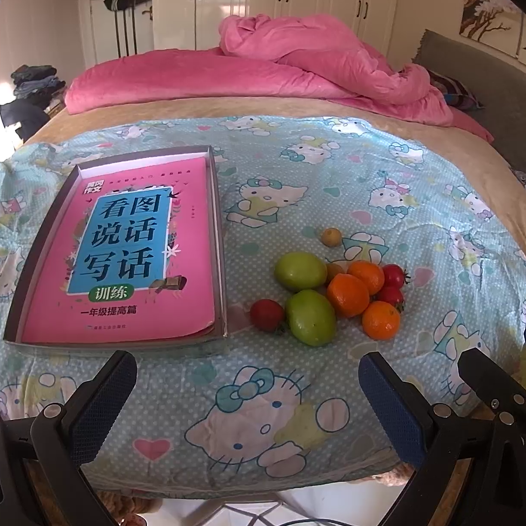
Swiping on a touchscreen showing this image from the smooth green fruit at column 311, row 317 straight over to the pink book, would the swipe go right or left? -> left
Is the right half of the image free of the pink book? -> yes
